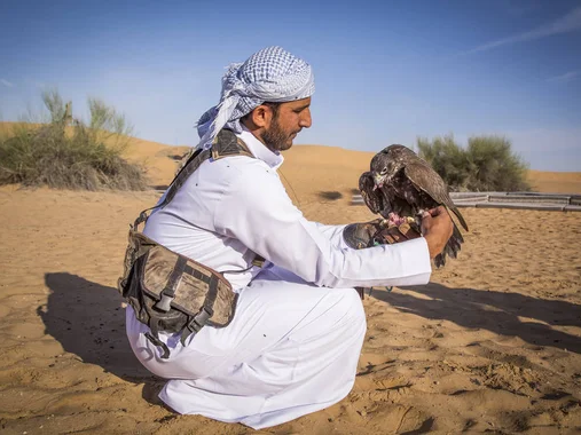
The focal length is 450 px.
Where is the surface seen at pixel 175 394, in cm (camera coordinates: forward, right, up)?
(223, -57, -88)

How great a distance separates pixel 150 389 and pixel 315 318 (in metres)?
1.13

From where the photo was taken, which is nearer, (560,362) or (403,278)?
(403,278)

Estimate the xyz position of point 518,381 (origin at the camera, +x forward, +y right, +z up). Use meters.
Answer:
(2.74, 1.39, -1.00)

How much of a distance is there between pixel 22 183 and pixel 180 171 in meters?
13.9

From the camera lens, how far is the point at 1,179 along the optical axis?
13.9 meters

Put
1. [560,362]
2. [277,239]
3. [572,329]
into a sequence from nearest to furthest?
[277,239] < [560,362] < [572,329]

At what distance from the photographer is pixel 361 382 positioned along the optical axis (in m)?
2.68

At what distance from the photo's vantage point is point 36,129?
14828 mm

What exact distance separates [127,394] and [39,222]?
787 cm

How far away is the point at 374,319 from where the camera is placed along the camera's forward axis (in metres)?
4.09

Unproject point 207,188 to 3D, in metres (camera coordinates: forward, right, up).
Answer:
(1.94, -0.36, 0.13)

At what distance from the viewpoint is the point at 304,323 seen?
2124mm

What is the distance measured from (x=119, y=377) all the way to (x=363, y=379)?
4.88 ft

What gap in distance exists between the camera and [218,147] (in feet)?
6.66

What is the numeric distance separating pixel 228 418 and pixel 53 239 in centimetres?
642

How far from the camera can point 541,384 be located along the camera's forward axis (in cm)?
272

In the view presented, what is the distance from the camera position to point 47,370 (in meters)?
2.74

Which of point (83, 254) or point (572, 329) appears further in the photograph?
point (83, 254)

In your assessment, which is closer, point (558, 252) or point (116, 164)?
point (558, 252)

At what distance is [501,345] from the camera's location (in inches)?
136

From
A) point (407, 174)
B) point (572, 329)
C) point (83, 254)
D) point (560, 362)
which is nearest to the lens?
point (407, 174)

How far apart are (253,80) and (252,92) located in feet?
0.17
